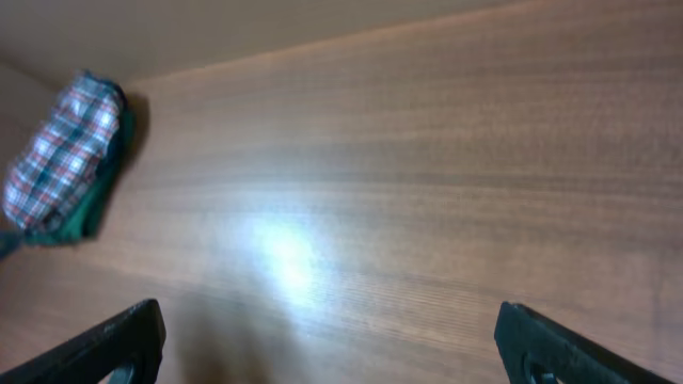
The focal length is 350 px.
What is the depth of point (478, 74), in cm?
38.1
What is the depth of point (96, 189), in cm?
57.9
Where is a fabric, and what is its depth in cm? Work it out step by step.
Pixel: (50, 179)
Edges: (18, 226), (112, 84)
Size in pixels = √((112 - 18)² + (226 - 84)²) = 170 px
Physical size ≈ 27.6 cm
Depth = focal length × physical size / size in pixels = 350 × 27.6 / 170 = 56.8 cm
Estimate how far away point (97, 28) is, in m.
0.585
